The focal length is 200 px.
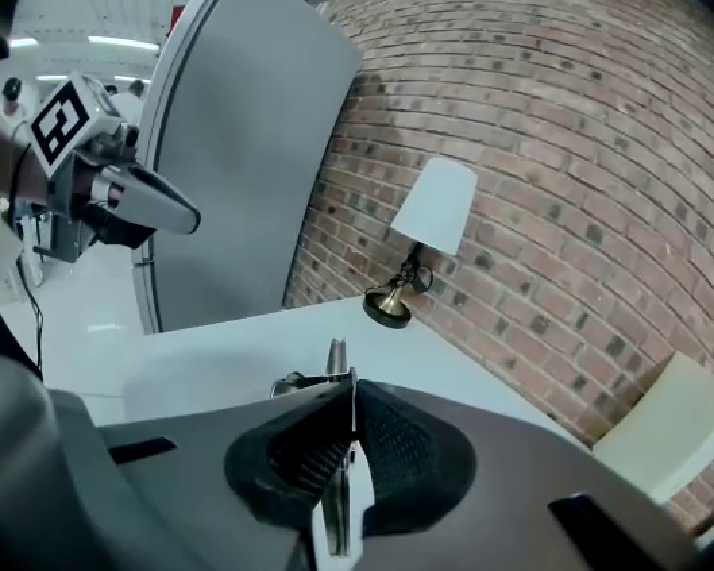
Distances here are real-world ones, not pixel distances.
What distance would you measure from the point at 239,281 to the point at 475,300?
0.746 meters

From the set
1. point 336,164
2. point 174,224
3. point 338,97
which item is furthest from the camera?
point 336,164

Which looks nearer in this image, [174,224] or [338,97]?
[174,224]

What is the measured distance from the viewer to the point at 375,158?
58.7 centimetres

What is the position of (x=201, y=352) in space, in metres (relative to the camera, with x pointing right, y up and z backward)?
(-0.215, -0.096, -0.237)

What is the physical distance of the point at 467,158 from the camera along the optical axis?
42.5cm

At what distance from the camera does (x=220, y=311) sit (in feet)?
2.206

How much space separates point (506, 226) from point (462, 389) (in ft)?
1.220

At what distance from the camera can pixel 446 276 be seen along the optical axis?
1.650ft

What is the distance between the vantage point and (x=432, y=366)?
40.4cm

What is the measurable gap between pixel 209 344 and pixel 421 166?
62.5 cm

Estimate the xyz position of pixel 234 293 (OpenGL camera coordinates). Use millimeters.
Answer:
(-449, -32, -680)

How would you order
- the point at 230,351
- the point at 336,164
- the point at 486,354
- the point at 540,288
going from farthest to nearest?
the point at 336,164, the point at 486,354, the point at 540,288, the point at 230,351

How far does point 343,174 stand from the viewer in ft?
2.222

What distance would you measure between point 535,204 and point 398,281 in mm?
366

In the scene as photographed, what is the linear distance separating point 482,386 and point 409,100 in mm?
808

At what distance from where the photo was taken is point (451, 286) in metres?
0.497

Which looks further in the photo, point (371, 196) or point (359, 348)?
point (371, 196)

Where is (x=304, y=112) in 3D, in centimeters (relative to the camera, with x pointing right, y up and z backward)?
(-16.1, 52.8, -49.7)

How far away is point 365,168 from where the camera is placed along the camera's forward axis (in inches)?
24.29

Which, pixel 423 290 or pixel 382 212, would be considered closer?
pixel 423 290

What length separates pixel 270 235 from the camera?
0.672m

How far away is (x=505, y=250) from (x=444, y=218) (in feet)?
0.609
